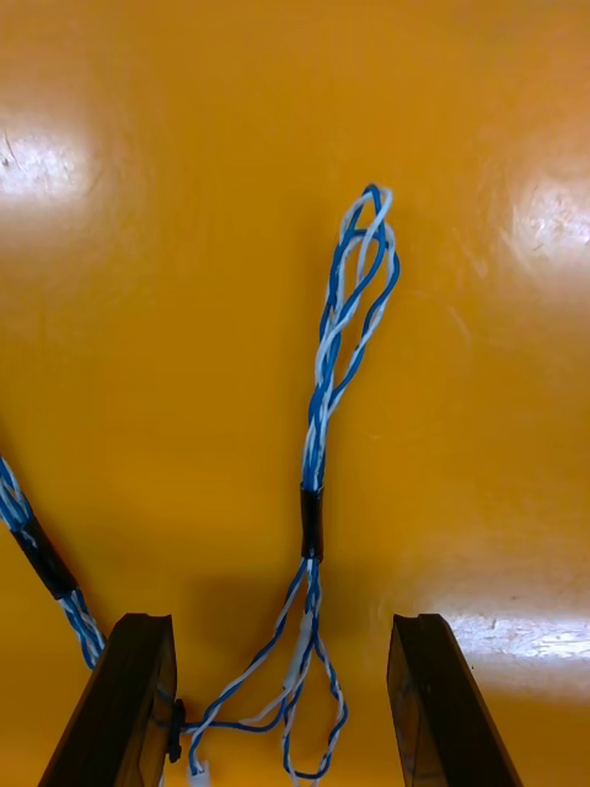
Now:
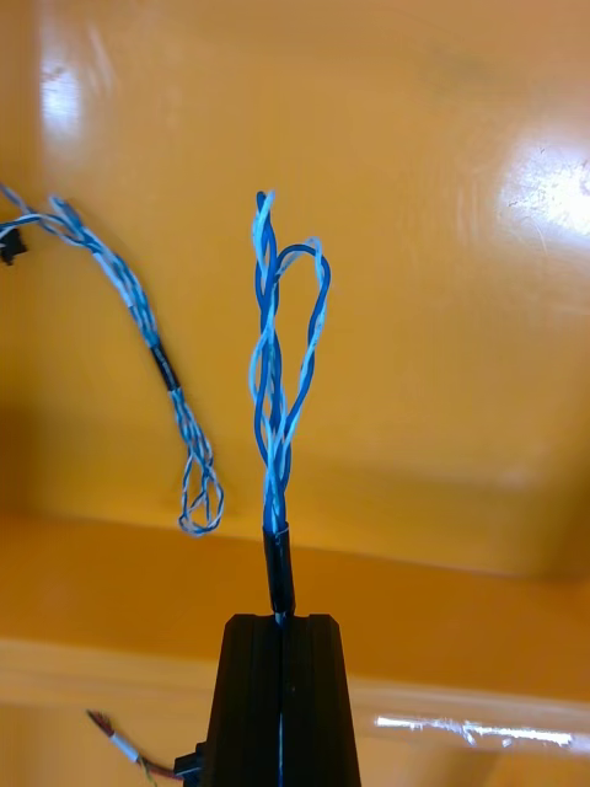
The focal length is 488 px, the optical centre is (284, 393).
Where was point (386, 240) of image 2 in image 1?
[417, 314]
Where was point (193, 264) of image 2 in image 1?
[76, 384]
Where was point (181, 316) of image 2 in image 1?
[67, 471]
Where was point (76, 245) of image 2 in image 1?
out of view
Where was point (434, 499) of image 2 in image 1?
[534, 732]
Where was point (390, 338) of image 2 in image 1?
[437, 481]
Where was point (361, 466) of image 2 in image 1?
hidden
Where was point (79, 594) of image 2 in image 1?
out of view
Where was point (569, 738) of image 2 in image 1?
out of view
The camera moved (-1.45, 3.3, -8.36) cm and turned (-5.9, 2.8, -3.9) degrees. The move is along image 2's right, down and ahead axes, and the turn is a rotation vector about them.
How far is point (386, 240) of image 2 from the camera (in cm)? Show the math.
Match in image 1: (417, 314)
Lens distortion: small
Corrected for the turn = (417, 314) rotated by (5.9, -2.8, 3.9) degrees = (401, 271)
Disparity in y = 271 - 240 = 31 px
Pixels from centre = 271 - 393 = -122 px
Depth = (focal length * move down - pixels from centre * move ahead) / disparity = (488 * 3.3 - (-122) * (-8.36)) / 31 = (1610.4 - 1019.92) / 31 = 590.48 / 31 = 19.0 cm
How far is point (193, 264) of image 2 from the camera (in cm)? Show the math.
Match in image 1: (76, 384)
Lens distortion: small
Corrected for the turn = (76, 384) rotated by (5.9, -2.8, 3.9) degrees = (48, 317)
Disparity in x = 48 - 193 = -145 px
Pixels from centre = 48 - 284 = -236 px
Depth = (focal length * move right - pixels from centre * move ahead) / disparity = (488 * (-1.45) - (-236) * (-8.36)) / (-145) = (-707.6 - 1972.96) / (-145) = -2680.56 / (-145) = 18.5 cm
